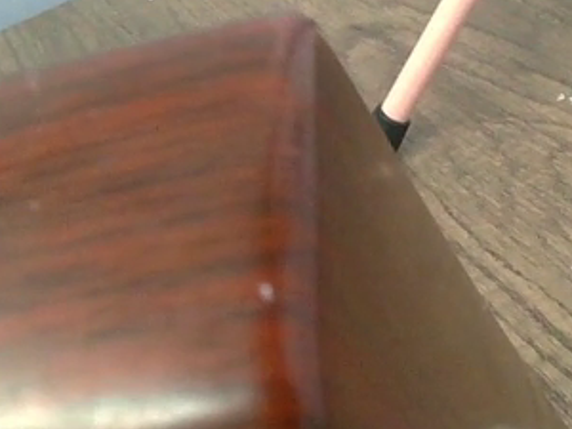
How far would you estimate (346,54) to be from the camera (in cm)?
42.1

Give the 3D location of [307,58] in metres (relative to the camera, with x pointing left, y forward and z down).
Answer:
(-0.002, 0.049, -0.010)

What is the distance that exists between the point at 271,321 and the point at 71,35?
0.529m

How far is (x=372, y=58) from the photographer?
410 mm

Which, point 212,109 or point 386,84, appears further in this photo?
point 386,84

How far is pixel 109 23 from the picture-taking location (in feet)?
1.729

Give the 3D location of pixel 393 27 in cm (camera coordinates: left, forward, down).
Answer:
(-6.3, 42.8, -10.8)

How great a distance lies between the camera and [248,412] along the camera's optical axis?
0.108 feet

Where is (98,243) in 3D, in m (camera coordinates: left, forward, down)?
(0.009, 0.039, 0.001)

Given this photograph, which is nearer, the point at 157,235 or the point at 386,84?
the point at 157,235

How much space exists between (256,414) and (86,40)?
1.697 feet

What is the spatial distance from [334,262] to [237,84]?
13 millimetres

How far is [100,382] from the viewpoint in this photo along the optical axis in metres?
0.034

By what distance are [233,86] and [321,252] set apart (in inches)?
0.51

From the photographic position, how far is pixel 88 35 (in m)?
0.522

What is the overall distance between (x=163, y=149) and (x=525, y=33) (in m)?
0.384

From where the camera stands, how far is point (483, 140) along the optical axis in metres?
0.337

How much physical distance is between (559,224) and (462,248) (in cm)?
4.1

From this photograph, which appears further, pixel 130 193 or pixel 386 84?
pixel 386 84

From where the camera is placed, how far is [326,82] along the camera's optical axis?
0.051m

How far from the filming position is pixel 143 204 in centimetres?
4.0
